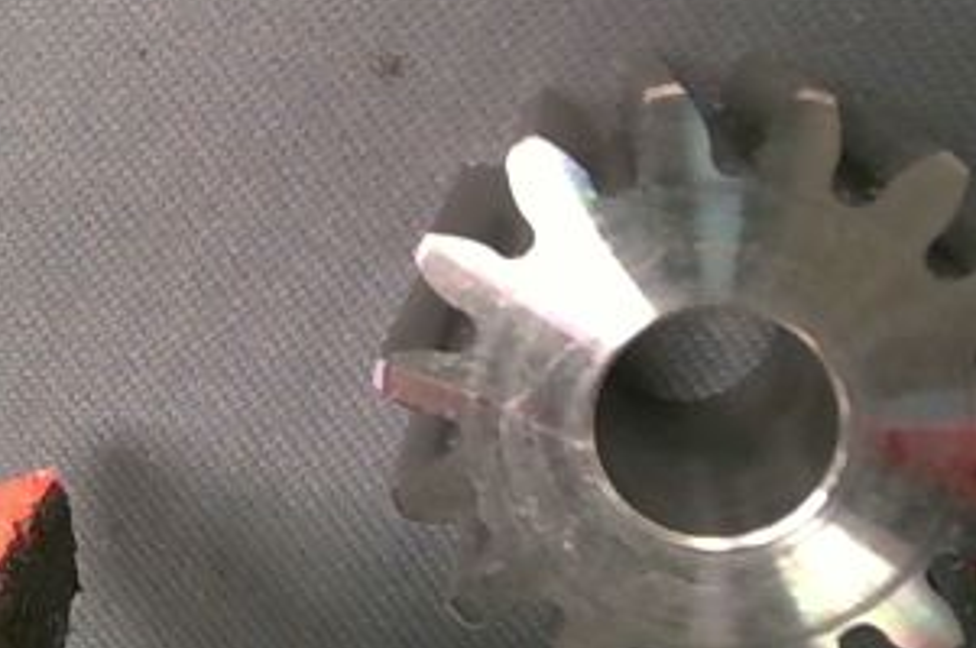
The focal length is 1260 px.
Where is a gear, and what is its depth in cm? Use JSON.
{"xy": [614, 500], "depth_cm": 7.9}
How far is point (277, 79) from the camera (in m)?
0.100
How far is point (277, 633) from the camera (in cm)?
11.0
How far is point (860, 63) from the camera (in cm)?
9.4
